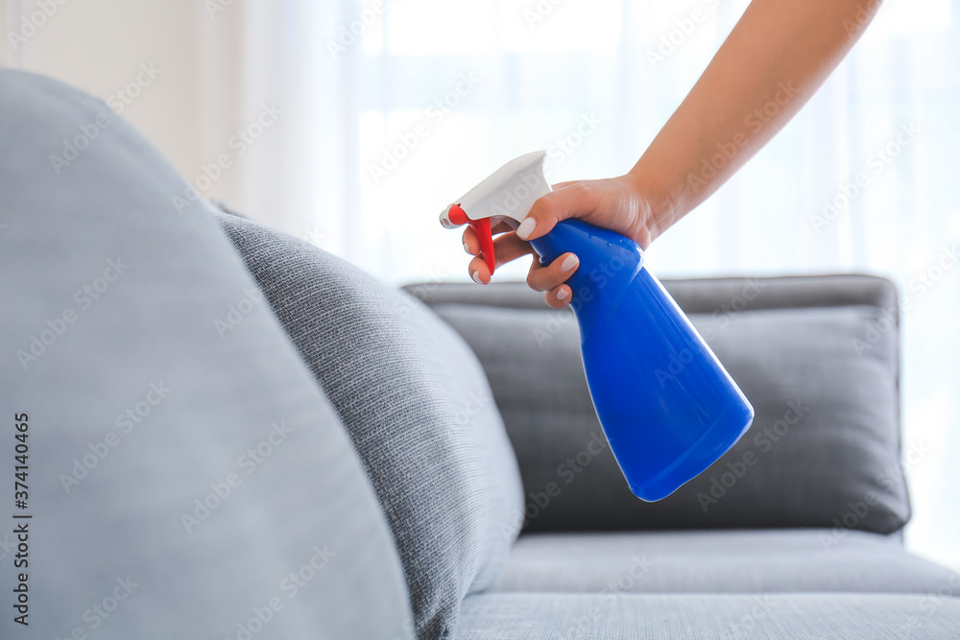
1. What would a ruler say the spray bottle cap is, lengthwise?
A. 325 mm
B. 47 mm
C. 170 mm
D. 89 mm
D. 89 mm
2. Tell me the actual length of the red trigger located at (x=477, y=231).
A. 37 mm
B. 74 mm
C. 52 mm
C. 52 mm
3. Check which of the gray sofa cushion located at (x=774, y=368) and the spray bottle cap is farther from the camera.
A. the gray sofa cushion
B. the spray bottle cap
A. the gray sofa cushion
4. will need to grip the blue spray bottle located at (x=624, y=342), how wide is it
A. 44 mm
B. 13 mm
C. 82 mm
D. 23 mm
C. 82 mm
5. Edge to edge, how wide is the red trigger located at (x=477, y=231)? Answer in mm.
13 mm
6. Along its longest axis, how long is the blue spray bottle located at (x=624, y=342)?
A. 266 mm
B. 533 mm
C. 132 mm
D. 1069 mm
A. 266 mm
